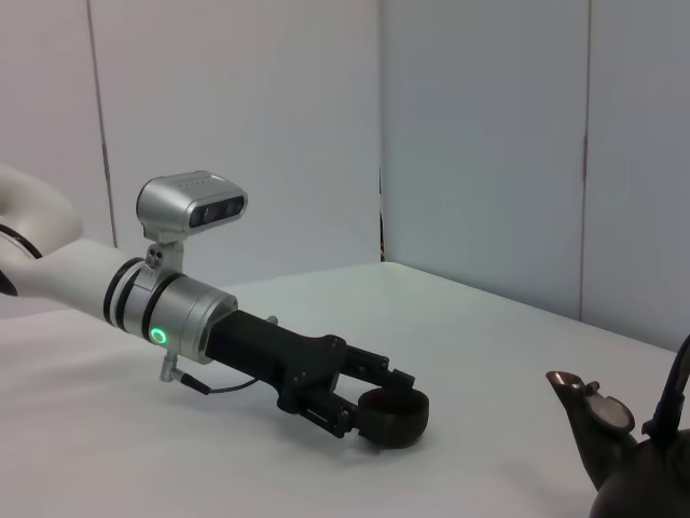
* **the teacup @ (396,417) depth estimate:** 45 centimeters.
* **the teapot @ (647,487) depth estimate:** 27 centimeters.
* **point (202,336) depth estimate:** 47 centimeters.
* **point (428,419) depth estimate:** 50 centimeters.
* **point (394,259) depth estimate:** 104 centimeters.
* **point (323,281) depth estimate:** 94 centimeters.
